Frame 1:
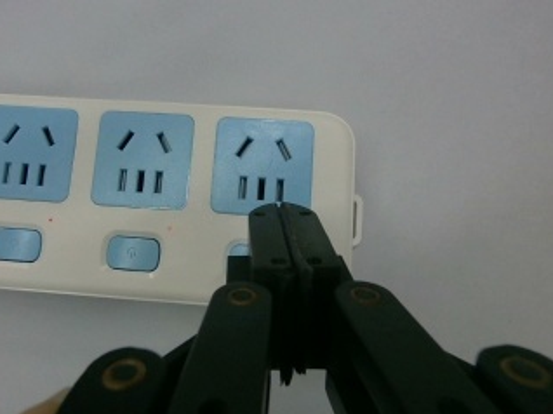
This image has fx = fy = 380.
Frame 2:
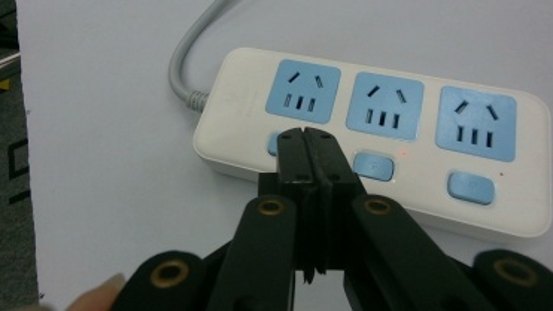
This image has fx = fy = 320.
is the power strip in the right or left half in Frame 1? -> left
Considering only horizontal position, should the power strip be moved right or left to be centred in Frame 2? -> left
